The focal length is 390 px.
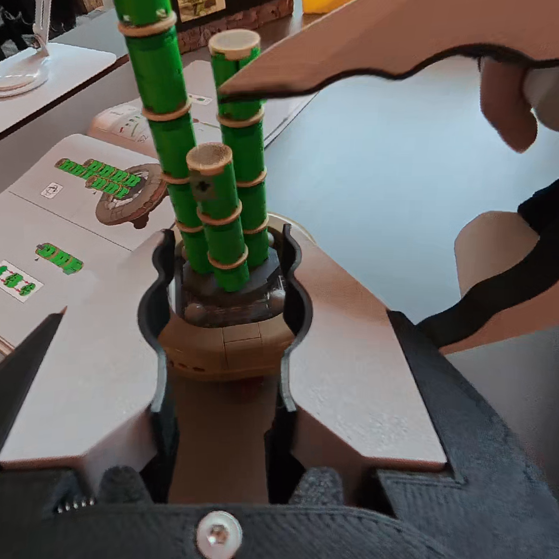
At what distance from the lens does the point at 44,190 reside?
0.310 metres

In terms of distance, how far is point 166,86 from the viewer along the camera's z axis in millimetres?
118

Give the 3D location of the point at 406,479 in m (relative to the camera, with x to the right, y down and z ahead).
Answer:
(0.019, 0.031, 0.064)

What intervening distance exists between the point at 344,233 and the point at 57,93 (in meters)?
0.386

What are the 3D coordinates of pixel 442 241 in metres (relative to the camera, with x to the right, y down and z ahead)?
(0.106, -0.027, 0.277)

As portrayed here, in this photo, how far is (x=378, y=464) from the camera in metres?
0.066

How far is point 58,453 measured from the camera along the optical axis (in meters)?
0.061

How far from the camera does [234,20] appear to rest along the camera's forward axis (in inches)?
19.60

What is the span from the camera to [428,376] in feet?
0.268

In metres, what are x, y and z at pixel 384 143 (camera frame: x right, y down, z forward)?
(0.088, -0.120, 0.349)

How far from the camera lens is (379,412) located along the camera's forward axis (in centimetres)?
7.4

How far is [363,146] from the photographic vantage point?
0.347 m

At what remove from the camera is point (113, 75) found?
451 millimetres
